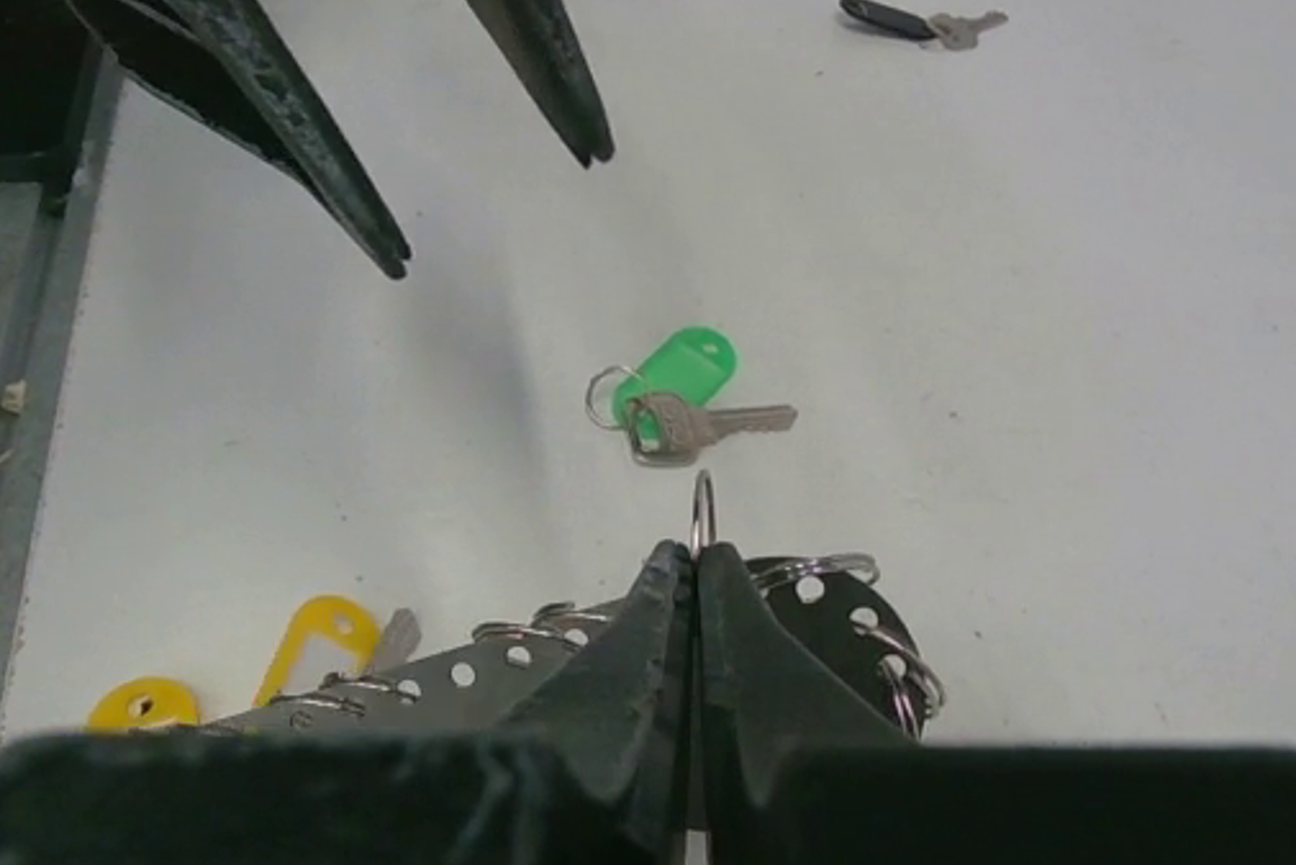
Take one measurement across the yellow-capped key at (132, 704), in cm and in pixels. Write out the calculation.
True size ≈ 2.0 cm
Edges: (97, 707), (196, 699)
Apparent size = √((196 - 97)² + (707 - 699)²) = 99 px
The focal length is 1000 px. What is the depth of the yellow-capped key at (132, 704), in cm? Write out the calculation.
Depth = focal length × true size / apparent size = 1000 × 2.0 / 99 = 20.2 cm
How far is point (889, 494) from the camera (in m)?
0.287
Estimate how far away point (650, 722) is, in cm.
8.2
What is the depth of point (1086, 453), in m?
0.308
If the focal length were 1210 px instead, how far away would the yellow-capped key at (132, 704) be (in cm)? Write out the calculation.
Depth = focal length × true size / apparent size = 1210 × 2.0 / 99 = 24.4 cm
